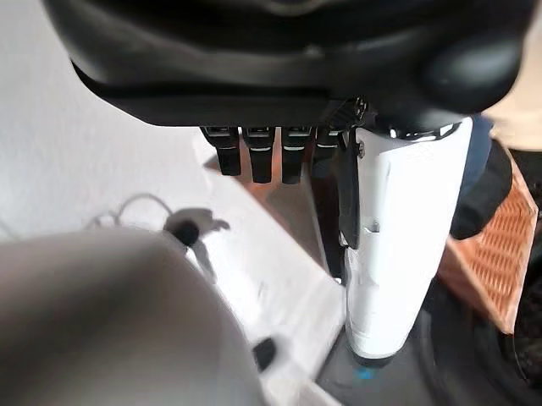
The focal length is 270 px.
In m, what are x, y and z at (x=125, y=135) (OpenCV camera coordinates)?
(-0.320, -0.132, 0.571)

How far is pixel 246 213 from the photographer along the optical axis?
2.059 ft

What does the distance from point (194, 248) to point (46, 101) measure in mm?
407

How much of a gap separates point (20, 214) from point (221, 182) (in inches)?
14.30

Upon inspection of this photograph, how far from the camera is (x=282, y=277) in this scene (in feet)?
2.066

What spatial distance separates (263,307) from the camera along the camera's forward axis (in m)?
0.602

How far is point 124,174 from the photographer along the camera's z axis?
55.6 cm

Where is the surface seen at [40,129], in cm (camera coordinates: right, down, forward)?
(-45.5, -13.2, 51.9)

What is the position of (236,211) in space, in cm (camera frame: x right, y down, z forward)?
(-9.6, 2.7, 62.1)

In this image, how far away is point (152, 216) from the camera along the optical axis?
22.00 inches

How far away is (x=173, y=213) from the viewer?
573 mm

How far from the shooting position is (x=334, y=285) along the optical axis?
2.209ft

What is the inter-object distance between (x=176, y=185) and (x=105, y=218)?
14.6cm

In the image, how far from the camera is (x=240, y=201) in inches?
24.75

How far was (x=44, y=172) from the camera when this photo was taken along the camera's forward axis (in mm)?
509

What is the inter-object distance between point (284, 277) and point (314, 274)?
0.077 m

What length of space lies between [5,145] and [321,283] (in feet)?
2.277

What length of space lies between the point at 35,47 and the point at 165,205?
40.6 cm
